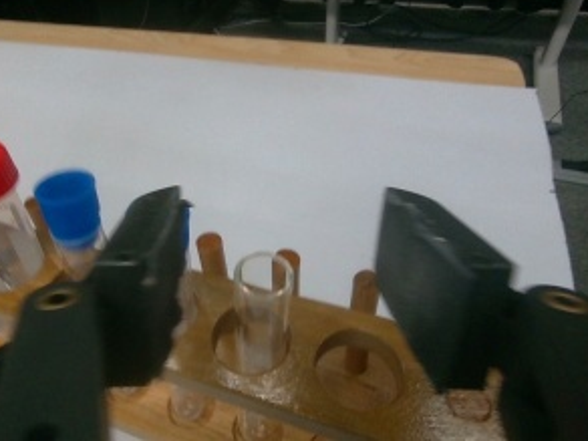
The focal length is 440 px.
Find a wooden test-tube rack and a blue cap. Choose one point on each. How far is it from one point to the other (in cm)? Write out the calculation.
Wooden test-tube rack: pixel (333, 403), depth: about 11.0 cm
Blue cap: pixel (67, 196), depth: about 11.8 cm
Offset in the image plane: about 8.8 cm
Depth offset = 11.8 - 11.0 = 0.8 cm
Straight-line distance = sqrt(offset in the image plane^2 + depth offset^2) = sqrt(8.8^2 + 0.8^2) = 8.8 cm
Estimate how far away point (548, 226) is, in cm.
24.9
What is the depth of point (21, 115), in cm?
39.9
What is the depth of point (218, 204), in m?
0.290
